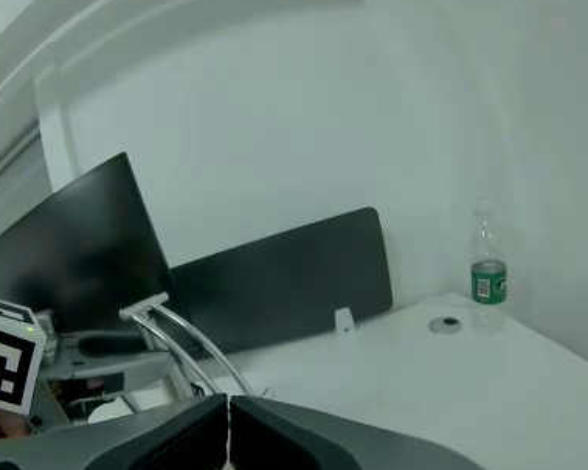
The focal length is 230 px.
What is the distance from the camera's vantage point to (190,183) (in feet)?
1.67

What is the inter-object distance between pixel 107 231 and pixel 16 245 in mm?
237

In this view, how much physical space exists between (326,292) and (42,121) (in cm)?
91.8

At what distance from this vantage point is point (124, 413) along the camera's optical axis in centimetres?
30.7

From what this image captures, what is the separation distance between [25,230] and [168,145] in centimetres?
36.4

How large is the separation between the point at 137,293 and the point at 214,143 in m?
0.37

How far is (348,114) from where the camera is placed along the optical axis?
1.787ft

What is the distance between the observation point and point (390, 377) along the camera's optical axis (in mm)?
340

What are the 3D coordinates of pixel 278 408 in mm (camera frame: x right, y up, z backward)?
(-3, -70, -80)

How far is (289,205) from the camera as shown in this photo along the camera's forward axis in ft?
1.76

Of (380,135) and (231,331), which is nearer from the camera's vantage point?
(231,331)

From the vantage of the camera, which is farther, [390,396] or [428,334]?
[428,334]

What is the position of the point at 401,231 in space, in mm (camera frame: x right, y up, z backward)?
(255, 12, -569)

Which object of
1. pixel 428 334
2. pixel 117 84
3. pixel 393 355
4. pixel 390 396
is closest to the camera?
pixel 390 396

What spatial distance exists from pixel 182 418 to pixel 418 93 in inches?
29.34

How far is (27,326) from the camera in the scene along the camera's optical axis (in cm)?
8.6

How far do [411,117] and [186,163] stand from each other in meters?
0.55

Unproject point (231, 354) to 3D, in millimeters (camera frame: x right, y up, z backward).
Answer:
(-137, -281, -493)

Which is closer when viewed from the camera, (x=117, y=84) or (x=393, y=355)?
(x=393, y=355)

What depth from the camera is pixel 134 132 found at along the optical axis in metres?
0.48

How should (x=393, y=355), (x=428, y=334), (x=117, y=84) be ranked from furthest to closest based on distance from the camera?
(x=117, y=84)
(x=428, y=334)
(x=393, y=355)

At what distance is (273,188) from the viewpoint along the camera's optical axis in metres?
0.53

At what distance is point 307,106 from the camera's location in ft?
1.75
